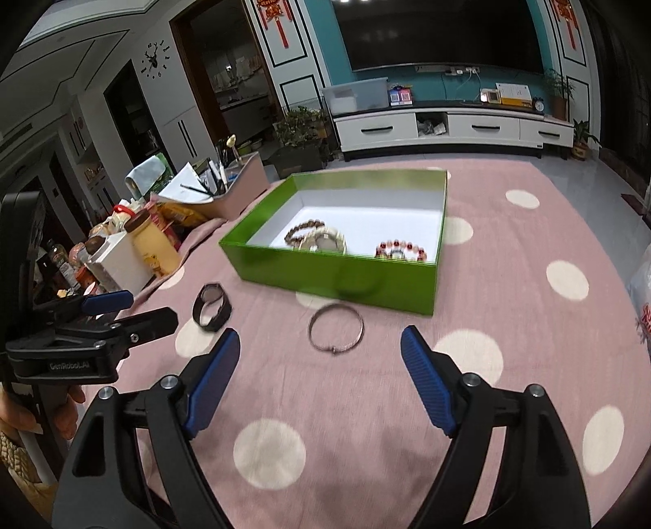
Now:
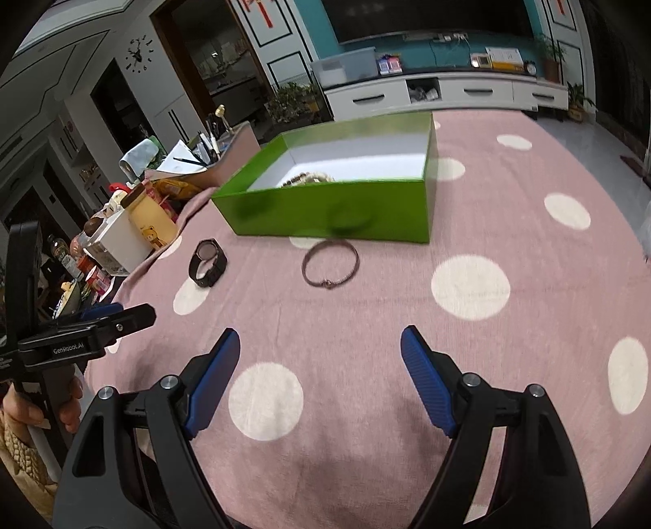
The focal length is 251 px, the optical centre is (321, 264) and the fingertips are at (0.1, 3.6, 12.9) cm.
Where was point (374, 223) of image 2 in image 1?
[380, 289]
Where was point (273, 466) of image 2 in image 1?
[276, 510]
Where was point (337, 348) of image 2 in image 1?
[339, 413]
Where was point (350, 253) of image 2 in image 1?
[355, 319]
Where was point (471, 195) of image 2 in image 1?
[476, 262]
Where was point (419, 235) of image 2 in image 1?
[423, 307]
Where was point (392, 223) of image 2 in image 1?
[398, 291]
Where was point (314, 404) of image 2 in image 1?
[315, 462]
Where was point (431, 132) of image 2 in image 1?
[445, 195]
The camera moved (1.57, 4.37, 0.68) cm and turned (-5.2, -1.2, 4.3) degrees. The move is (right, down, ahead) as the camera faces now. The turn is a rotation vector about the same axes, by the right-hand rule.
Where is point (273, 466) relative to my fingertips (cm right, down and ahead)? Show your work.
Match in image 1: (276, 510)
Lens distortion: too large to triangulate
Depth ~ 13.9 cm
Right of the camera ~ -3.6 cm
Down from the camera ~ 15.1 cm
Offset = (right, down, depth) - fingertips = (-3.6, 15.1, 13.9) - (0.1, 3.6, 12.9) = (-3.7, 11.5, 1.0) cm
Is that point where the fingertips would close? no
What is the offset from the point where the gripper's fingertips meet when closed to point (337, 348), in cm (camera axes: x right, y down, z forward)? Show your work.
Match in image 1: (339, 413)
Lens distortion: too large to triangulate
Depth ~ 19.4 cm
Right of the camera ~ 1.3 cm
Down from the camera ~ 6.8 cm
Offset = (right, down, depth) - fingertips = (1.3, 6.8, 19.4) - (0.1, 3.6, 12.9) = (1.2, 3.2, 6.5) cm
Is that point where the fingertips would close? no
